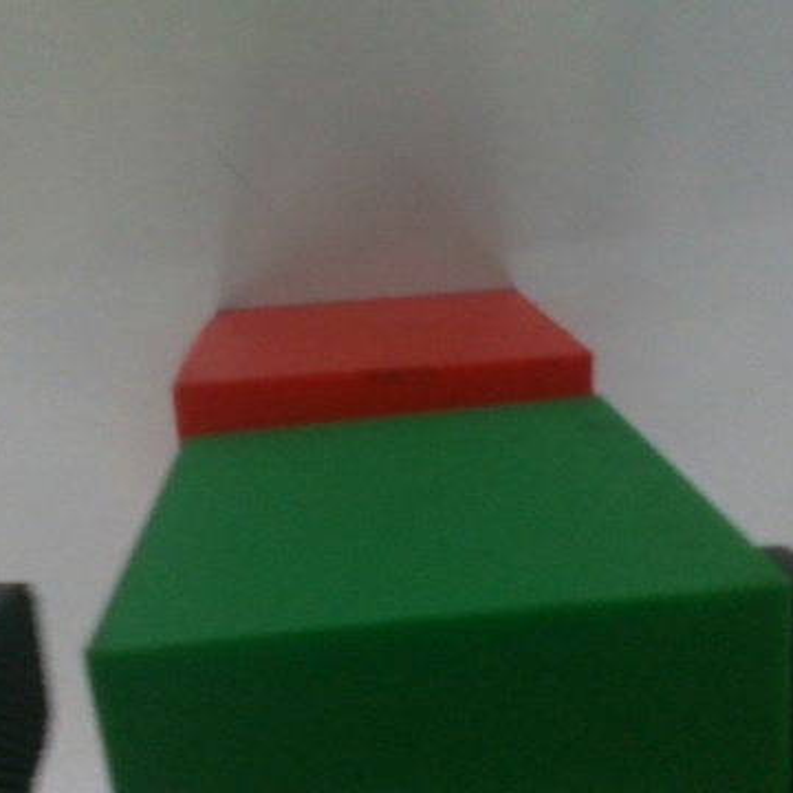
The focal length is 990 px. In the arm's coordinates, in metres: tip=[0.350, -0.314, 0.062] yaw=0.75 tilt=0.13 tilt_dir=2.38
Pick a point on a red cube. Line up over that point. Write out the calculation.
Red cube: at (382, 362)
Spot straight below the gripper: (373, 490)
Offset right in the picture ≈ 0.001 m
Offset up in the picture ≈ 0.029 m
Picture right, in the arm's axes = (cos(yaw), sin(yaw)) = (cos(0.75), sin(0.75)) = (0.732, 0.682)
Picture up, in the arm's axes = (-sin(yaw), cos(yaw)) = (-0.682, 0.732)
Move = offset right × picture right + offset up × picture up = 0.001 × (0.732, 0.682) + 0.029 × (-0.682, 0.732) = (-0.019, 0.022) m
Goal = tip + move = (0.350, -0.314) + (-0.019, 0.022) = (0.331, -0.292) m
Distance to move = √((-0.019)² + 0.022²) = 0.029 m
Lined up before the move (within 0.02 m)? 0.029 ≥ 0.02, so no
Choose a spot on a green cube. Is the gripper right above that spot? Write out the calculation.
Green cube: at (441, 584)
Spot straight below the gripper: (373, 490)
Offset right in the picture ≈ 0.005 m
Offset up in the picture ≈ 0.020 m, ignoring height (the point only appears below the landing spot because of the viewpoint)
Picture right, in the arm's axes = (cos(yaw), sin(yaw)) = (cos(0.75), sin(0.75)) = (0.732, 0.682)
Picture up, in the arm's axes = (-sin(yaw), cos(yaw)) = (-0.682, 0.732)
Move = offset right × picture right + offset up × picture up = 0.005 × (0.732, 0.682) + 0.020 × (-0.682, 0.732) = (-0.010, 0.018) m
Goal = tip + move = (0.350, -0.314) + (-0.010, 0.018) = (0.340, -0.296) m
Distance to move = √((-0.010)² + 0.018²) = 0.021 m
Lined up (within 0.02 m)? 0.021 ≥ 0.02, so no
